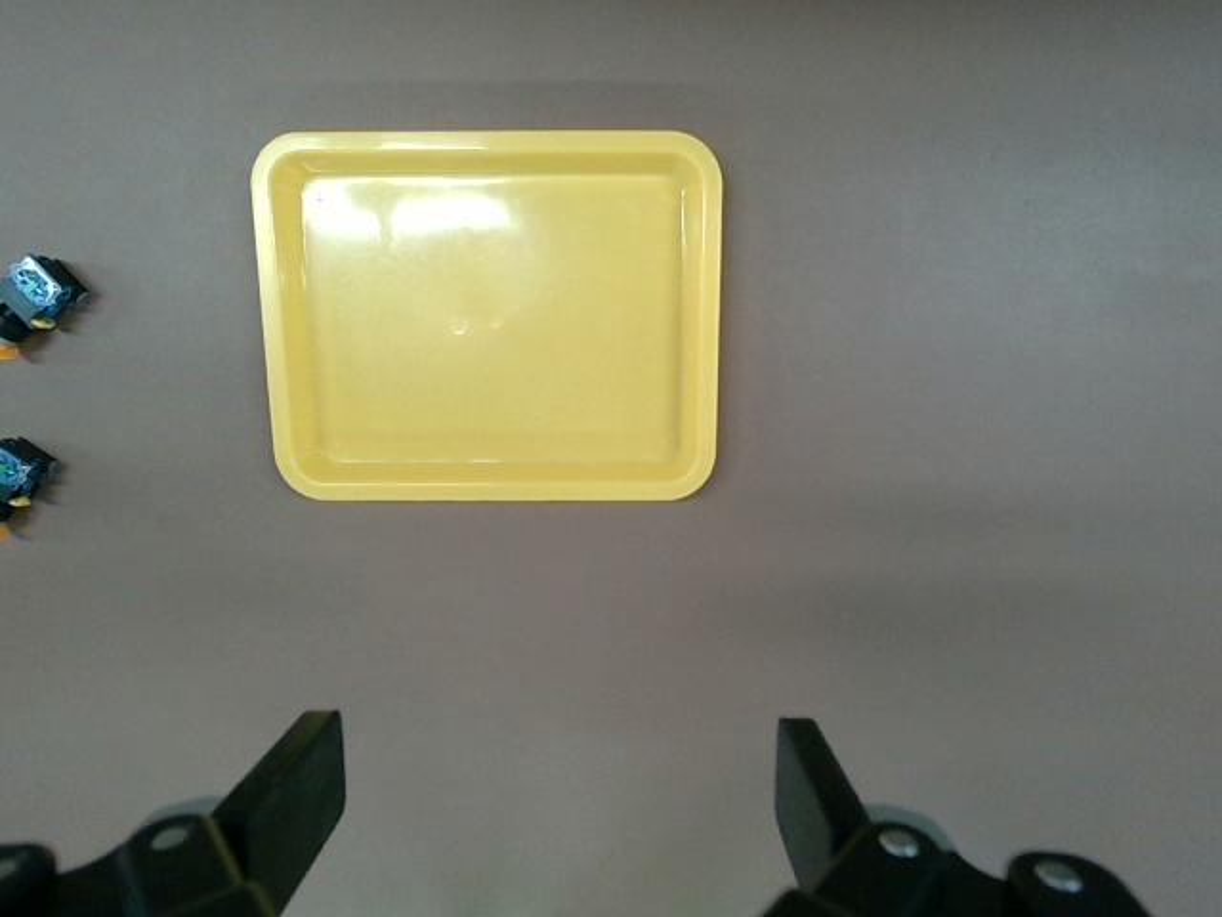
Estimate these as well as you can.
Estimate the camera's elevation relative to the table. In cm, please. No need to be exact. 58 centimetres.
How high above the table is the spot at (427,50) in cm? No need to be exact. 0 centimetres.
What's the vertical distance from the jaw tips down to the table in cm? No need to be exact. 43 centimetres.
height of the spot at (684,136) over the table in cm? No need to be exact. 2 centimetres.
